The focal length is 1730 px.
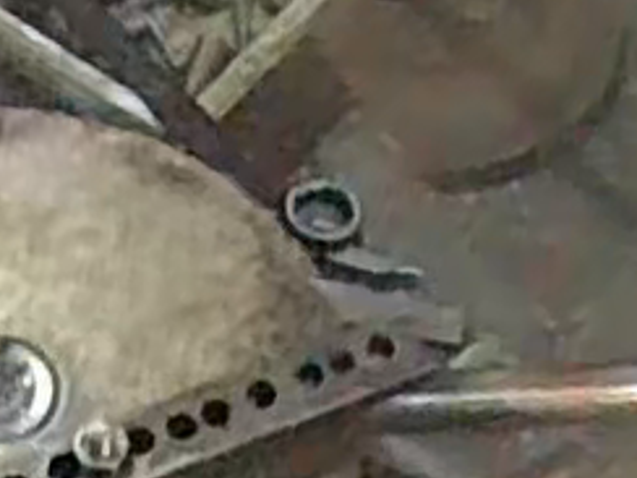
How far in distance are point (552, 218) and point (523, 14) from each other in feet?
0.631

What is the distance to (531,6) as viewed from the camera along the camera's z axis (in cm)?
163.2

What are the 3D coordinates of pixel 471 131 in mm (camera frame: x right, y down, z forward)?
(143, -101, 1648)

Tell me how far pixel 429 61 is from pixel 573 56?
0.434 ft

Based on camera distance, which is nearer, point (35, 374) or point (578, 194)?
point (35, 374)

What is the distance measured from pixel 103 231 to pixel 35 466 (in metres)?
0.087

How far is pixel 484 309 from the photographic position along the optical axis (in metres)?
1.620

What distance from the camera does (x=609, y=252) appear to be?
64.92 inches

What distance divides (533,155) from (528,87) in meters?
0.064

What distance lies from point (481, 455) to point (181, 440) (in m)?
0.208

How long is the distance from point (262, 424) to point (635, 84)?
1246 millimetres

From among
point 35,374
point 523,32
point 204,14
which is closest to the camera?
point 35,374

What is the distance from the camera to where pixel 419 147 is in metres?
1.646

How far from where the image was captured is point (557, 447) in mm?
626

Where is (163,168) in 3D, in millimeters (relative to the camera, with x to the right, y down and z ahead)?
(-45, -21, 506)

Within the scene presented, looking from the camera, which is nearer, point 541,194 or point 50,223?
point 50,223

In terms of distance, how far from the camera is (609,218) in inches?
64.85

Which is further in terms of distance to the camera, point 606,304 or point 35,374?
point 606,304

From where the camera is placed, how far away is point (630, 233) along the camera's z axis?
164.8cm

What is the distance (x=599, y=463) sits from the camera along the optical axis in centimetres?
62.0

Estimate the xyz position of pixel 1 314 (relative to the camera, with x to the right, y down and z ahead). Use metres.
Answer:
(-0.087, 0.021, 0.472)

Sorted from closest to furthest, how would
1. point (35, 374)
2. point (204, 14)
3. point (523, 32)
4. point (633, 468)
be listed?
1. point (35, 374)
2. point (633, 468)
3. point (204, 14)
4. point (523, 32)

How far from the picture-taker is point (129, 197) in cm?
50.2
